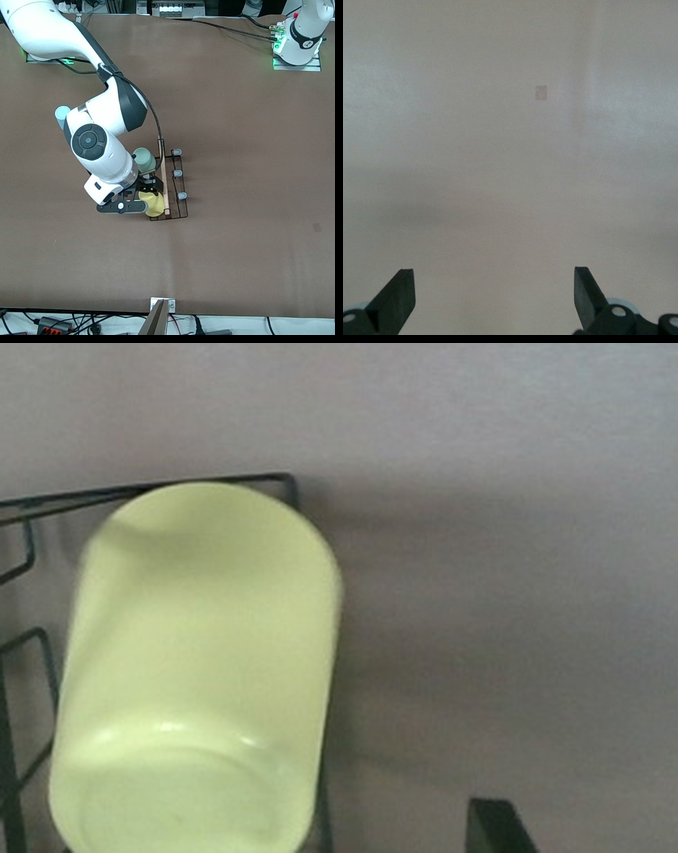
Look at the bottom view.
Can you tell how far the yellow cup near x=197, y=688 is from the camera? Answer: In camera coordinates, the yellow cup near x=197, y=688 has a depth of 7.3 in.
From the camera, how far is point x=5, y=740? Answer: From where the picture was taken, point x=5, y=740 is about 13.7 in away.
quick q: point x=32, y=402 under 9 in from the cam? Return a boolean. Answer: false
